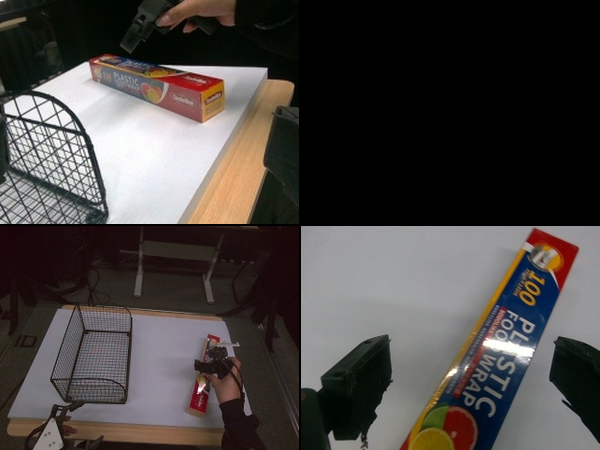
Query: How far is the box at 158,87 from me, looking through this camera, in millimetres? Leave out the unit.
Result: 450
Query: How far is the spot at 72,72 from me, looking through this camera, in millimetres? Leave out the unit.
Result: 729
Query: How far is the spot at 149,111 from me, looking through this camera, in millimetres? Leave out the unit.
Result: 461
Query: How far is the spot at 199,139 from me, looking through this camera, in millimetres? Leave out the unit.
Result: 372
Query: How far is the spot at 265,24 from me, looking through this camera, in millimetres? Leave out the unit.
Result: 362
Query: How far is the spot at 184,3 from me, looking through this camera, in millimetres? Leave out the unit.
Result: 381
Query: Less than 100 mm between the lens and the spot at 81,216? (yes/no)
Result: No.
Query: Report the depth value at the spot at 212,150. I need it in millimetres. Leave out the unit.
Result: 348
